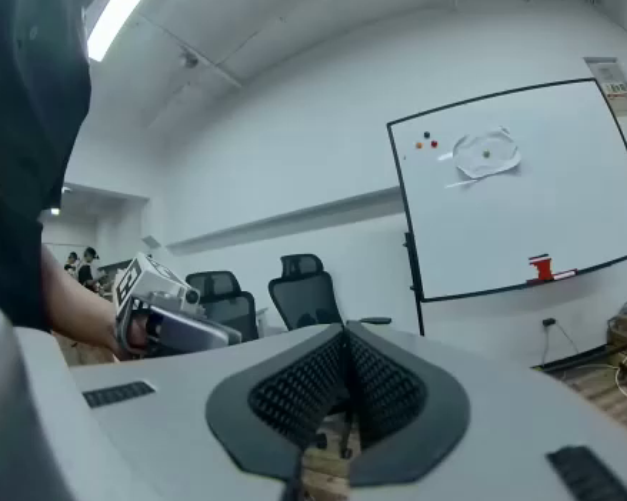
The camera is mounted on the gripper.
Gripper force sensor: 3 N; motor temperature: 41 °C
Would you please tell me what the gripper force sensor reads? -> The gripper force sensor reads 3 N.
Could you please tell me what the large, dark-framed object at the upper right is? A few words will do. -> A whiteboard
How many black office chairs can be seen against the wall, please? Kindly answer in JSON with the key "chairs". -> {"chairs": 2}
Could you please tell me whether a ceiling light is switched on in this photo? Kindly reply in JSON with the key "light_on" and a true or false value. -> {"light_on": true}
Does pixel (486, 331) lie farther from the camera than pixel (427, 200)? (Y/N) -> Y
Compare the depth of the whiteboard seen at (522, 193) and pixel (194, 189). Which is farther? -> pixel (194, 189)
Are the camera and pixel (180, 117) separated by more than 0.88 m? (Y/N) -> Y
